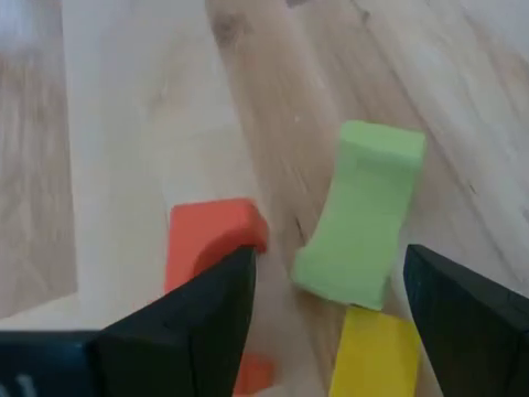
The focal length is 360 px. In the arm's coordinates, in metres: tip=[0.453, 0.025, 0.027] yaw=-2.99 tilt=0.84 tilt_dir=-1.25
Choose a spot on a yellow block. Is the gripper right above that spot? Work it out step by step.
Yellow block: pixel (376, 351)
Going straight down, the gripper lands at: (334, 266)
Offset right in the picture ≈ 0.011 m
Offset up in the picture ≈ -0.025 m
Picture right, in the arm's axes = (cos(yaw), sin(yaw)) = (cos(-2.99), sin(-2.99)) = (-0.989, -0.151)
Picture up, in the arm's axes = (-sin(yaw), cos(yaw)) = (0.151, -0.989)
Move = offset right · picture right + offset up · picture up = 0.011 · (-0.989, -0.151) + (-0.025) · (0.151, -0.989) = (-0.015, 0.023) m
Target = tip + move = (0.453, 0.025) + (-0.015, 0.023) = (0.438, 0.048) m
Length of the move = √((-0.015)² + 0.023²) = 0.027 m
Lined up (within 0.02 m)? 0.027 ≥ 0.02, so no
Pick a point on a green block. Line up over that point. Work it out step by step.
Green block: pixel (362, 212)
Going straight down, the gripper lands at: (334, 266)
Offset right in the picture ≈ 0.010 m
Offset up in the picture ≈ 0.019 m
Picture right, in the arm's axes = (cos(yaw), sin(yaw)) = (cos(-2.99), sin(-2.99)) = (-0.989, -0.151)
Picture up, in the arm's axes = (-sin(yaw), cos(yaw)) = (0.151, -0.989)
Move = offset right · picture right + offset up · picture up = 0.010 · (-0.989, -0.151) + 0.019 · (0.151, -0.989) = (-0.007, -0.020) m
Target = tip + move = (0.453, 0.025) + (-0.007, -0.020) = (0.446, 0.005) m
Length of the move = √((-0.007)² + (-0.020)²) = 0.021 m
Lined up before moving (within 0.02 m)? 0.021 ≥ 0.02, so no
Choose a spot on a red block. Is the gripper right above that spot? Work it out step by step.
Red block: pixel (212, 243)
Going straight down, the gripper lands at: (334, 266)
Offset right in the picture ≈ -0.039 m
Offset up in the picture ≈ 0.007 m
Picture right, in the arm's axes = (cos(yaw), sin(yaw)) = (cos(-2.99), sin(-2.99)) = (-0.989, -0.151)
Picture up, in the arm's axes = (-sin(yaw), cos(yaw)) = (0.151, -0.989)
Move = offset right · picture right + offset up · picture up = -0.039 · (-0.989, -0.151) + 0.007 · (0.151, -0.989) = (0.040, -0.001) m
Target = tip + move = (0.453, 0.025) + (0.040, -0.001) = (0.493, 0.024) m
Length of the move = √(0.040² + (-0.001)²) = 0.040 m
Lined up (within 0.02 m)? 0.040 ≥ 0.02, so no
